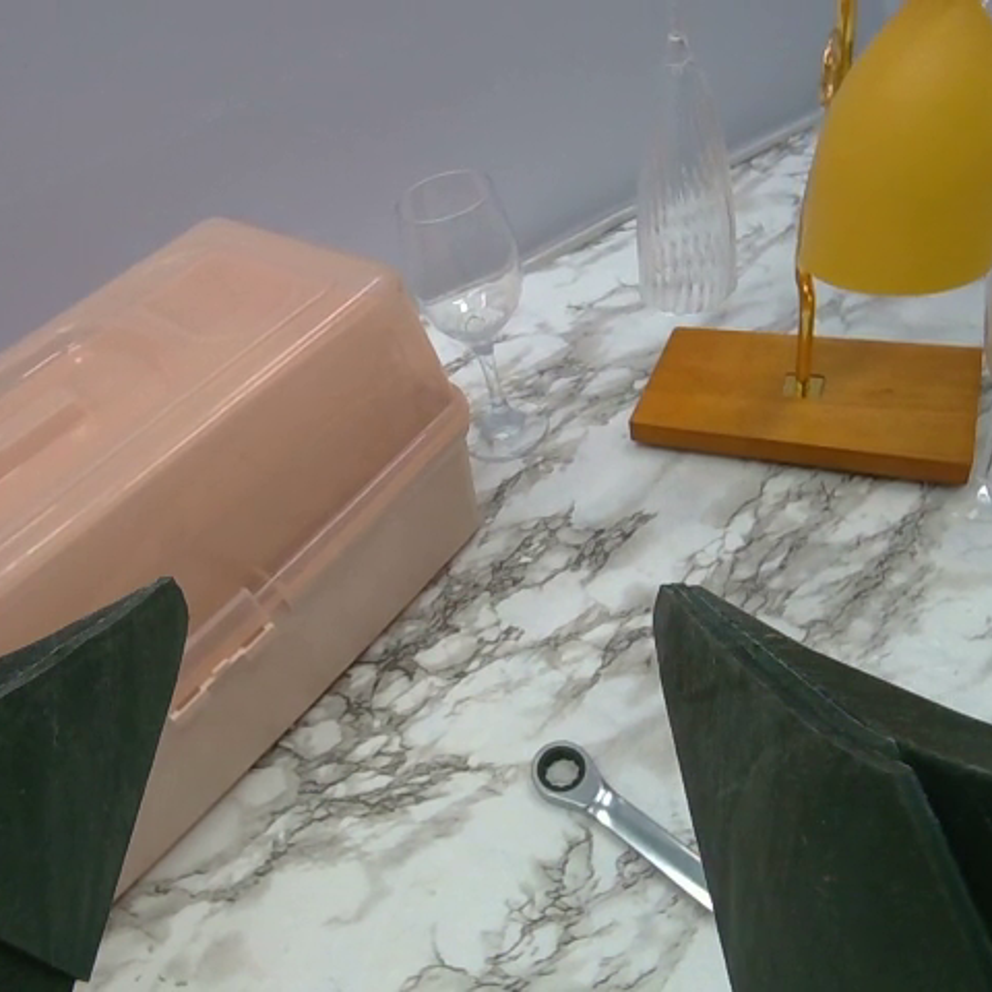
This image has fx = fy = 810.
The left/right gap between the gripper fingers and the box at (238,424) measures 0.099 m left.
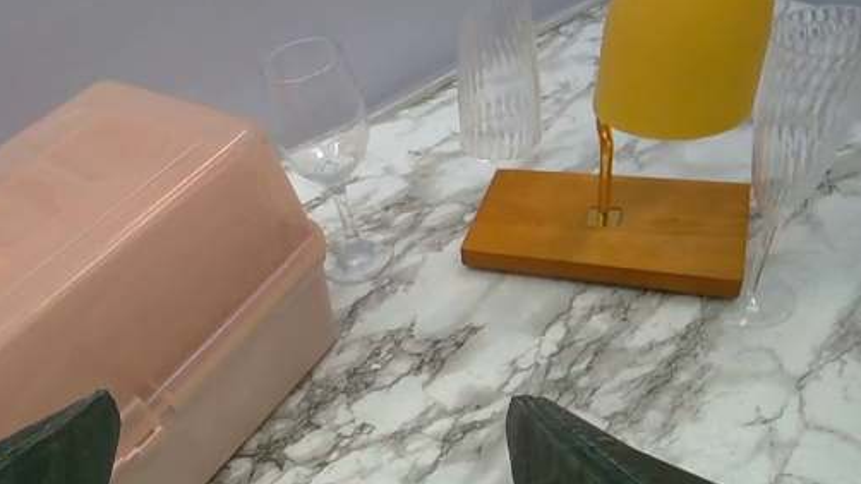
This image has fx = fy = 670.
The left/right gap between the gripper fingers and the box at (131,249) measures 0.113 m left.
